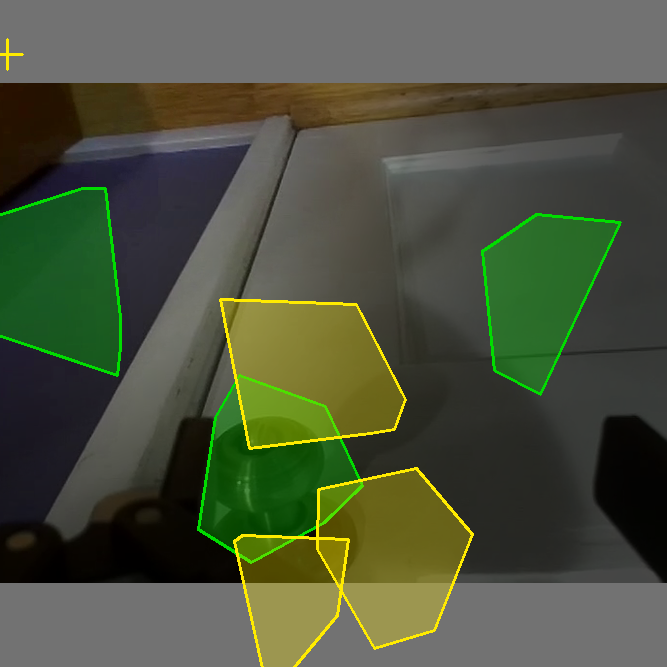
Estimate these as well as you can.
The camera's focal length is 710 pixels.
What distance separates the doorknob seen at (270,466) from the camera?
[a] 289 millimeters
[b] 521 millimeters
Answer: [a]
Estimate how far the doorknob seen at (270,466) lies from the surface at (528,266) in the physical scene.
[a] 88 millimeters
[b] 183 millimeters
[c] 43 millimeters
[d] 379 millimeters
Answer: [d]
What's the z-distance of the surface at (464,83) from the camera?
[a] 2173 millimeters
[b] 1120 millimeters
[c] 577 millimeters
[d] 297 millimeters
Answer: [b]
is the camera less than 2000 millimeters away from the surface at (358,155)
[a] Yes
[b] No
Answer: [a]
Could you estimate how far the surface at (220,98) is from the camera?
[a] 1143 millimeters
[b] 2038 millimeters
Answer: [a]
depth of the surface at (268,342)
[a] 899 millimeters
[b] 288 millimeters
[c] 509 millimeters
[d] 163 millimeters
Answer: [c]
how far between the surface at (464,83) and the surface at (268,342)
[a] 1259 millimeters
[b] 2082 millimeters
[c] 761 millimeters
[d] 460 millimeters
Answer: [c]
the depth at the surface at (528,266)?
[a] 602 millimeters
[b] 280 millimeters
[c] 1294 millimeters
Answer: [a]
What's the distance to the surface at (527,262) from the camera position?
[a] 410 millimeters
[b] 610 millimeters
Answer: [b]
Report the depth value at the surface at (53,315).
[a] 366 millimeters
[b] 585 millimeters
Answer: [b]
